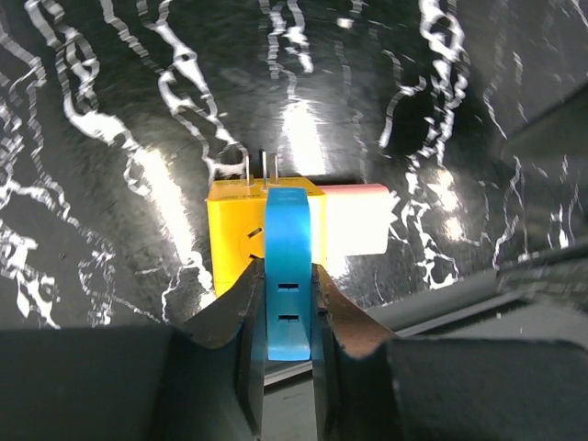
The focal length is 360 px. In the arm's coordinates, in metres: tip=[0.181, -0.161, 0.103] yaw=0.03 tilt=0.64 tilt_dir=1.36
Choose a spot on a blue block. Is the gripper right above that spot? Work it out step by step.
Blue block: at (288, 256)
Spot straight below the gripper: (290, 270)
Offset right in the image ≈ -0.005 m
Offset up in the image ≈ 0.015 m
Image right, in the arm's axes = (cos(yaw), sin(yaw)) = (cos(0.03), sin(0.03)) = (1.000, 0.030)
Image up, in the arm's axes = (-sin(yaw), cos(yaw)) = (-0.030, 1.000)
Move = offset right × image right + offset up × image up = -0.005 × (1.000, 0.030) + 0.015 × (-0.030, 1.000) = (-0.005, 0.015) m
Goal = tip + move = (0.181, -0.161) + (-0.005, 0.015) = (0.176, -0.146) m
Length of the move = √((-0.005)² + 0.015²) = 0.016 m
Lined up (within 0.02 m)? 0.016 < 0.02, so yes
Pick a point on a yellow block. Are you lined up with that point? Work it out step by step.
Yellow block: at (235, 206)
Spot straight below the gripper: (290, 270)
Offset right in the image ≈ -0.021 m
Offset up in the image ≈ 0.022 m
Image right, in the arm's axes = (cos(yaw), sin(yaw)) = (cos(0.03), sin(0.03)) = (1.000, 0.030)
Image up, in the arm's axes = (-sin(yaw), cos(yaw)) = (-0.030, 1.000)
Move = offset right × image right + offset up × image up = -0.021 × (1.000, 0.030) + 0.022 × (-0.030, 1.000) = (-0.022, 0.021) m
Goal = tip + move = (0.181, -0.161) + (-0.022, 0.021) = (0.159, -0.140) m
Length of the move = √((-0.022)² + 0.021²) = 0.030 m
Lined up (within 0.02 m)? 0.030 ≥ 0.02, so no
